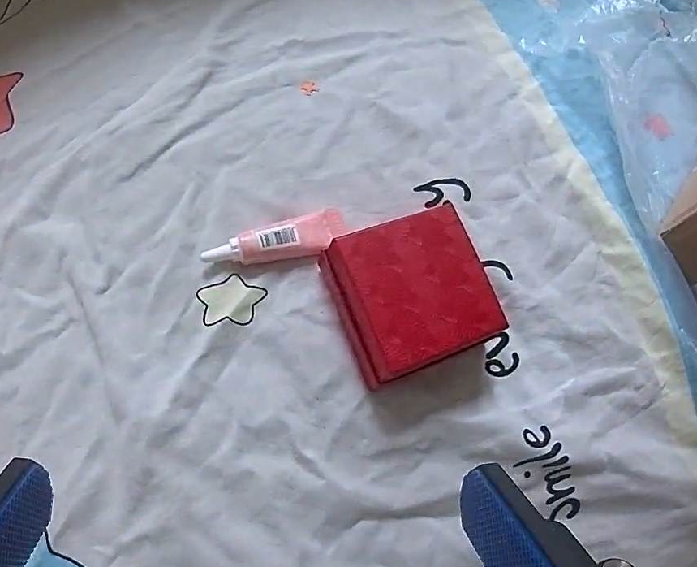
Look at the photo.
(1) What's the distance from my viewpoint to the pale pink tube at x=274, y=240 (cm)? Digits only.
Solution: 25
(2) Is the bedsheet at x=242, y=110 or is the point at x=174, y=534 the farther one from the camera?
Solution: bedsheet at x=242, y=110
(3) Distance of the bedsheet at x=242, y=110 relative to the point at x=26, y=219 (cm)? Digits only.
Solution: 14
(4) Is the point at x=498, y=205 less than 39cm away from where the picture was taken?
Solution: Yes
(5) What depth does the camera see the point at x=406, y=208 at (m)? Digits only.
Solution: 0.28
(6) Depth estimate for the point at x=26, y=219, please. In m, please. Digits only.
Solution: 0.24
